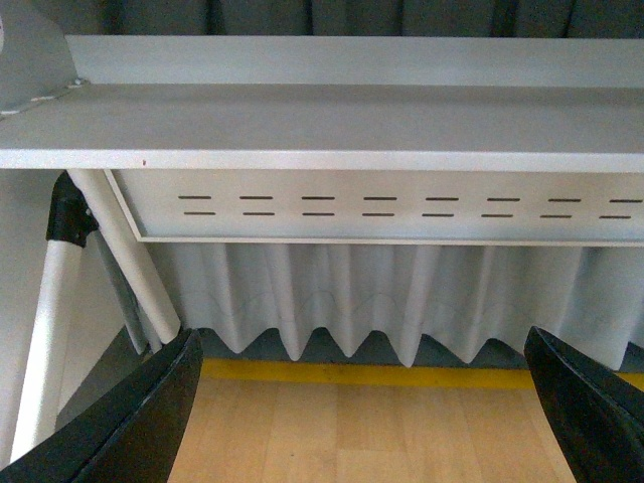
[INFO] pixel <308, 247> to pixel <540, 338> depth separation: 58.0 cm
[INFO] distance pixel <279, 385> to pixel <69, 82>: 62.7 cm
[INFO] pixel <69, 82> distance to camera: 47.7 cm
[INFO] pixel <104, 452> distance to camera: 6.3 cm
[INFO] pixel <375, 78> camera depth: 47.1 cm
[INFO] pixel <279, 385> distance from viewpoint: 81.7 cm
[INFO] pixel <489, 20> distance from lens: 49.7 cm
